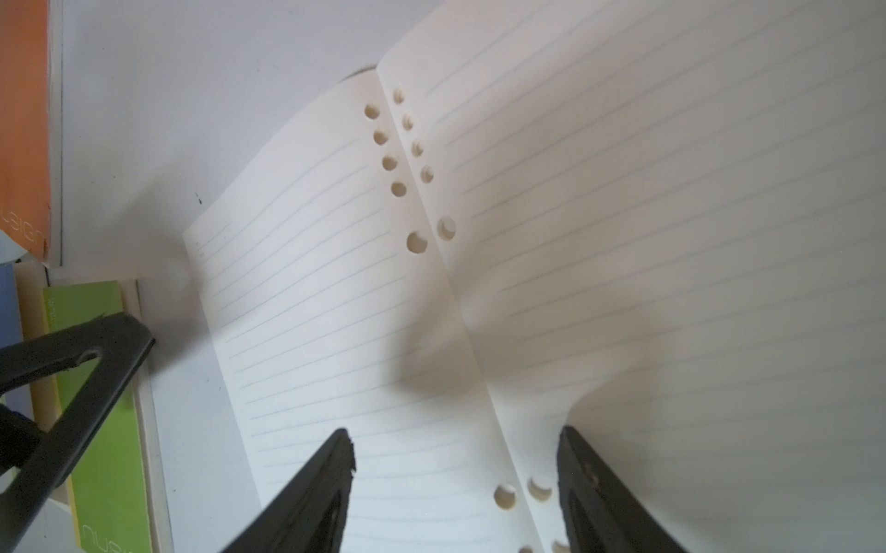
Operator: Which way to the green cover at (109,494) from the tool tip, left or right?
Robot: Left
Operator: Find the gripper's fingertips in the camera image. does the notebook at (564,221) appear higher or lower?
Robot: Higher
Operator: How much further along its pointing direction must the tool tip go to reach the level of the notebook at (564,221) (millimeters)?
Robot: 31 millimeters
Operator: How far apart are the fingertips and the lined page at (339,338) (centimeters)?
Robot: 6.4 centimeters
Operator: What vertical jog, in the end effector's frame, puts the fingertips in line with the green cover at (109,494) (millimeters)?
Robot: Down: 149 millimeters
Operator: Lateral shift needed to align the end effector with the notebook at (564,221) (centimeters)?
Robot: Right: 3.6 centimeters
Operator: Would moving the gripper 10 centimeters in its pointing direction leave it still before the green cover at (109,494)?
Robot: No
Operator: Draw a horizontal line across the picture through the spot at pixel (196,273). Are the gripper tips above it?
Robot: No
